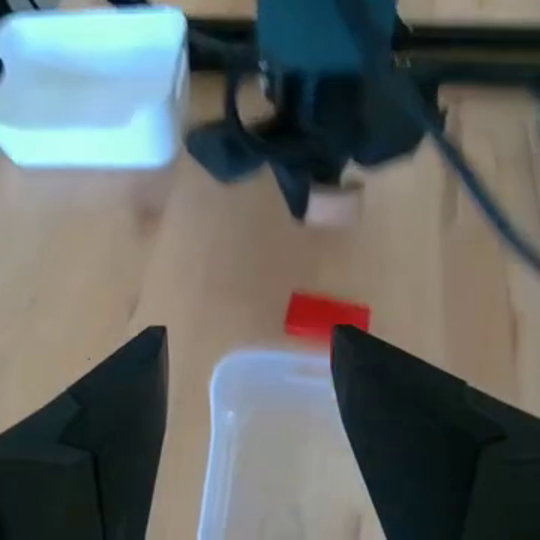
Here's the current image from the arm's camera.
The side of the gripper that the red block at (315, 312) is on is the right.
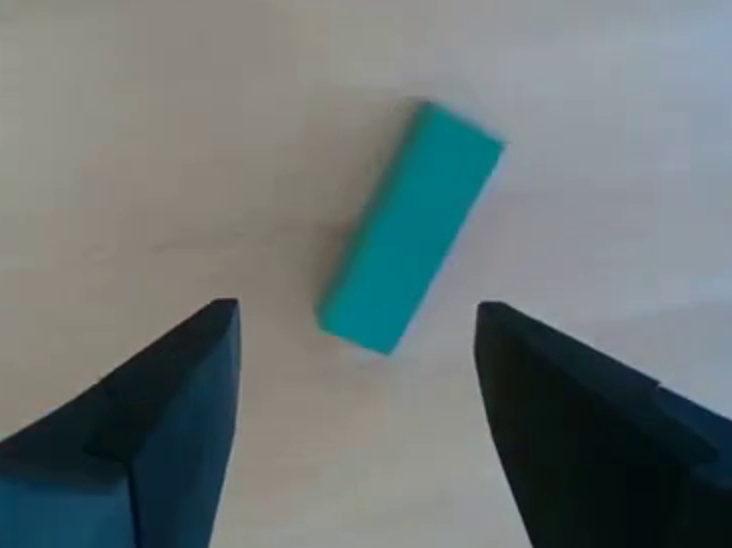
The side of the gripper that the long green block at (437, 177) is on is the right.
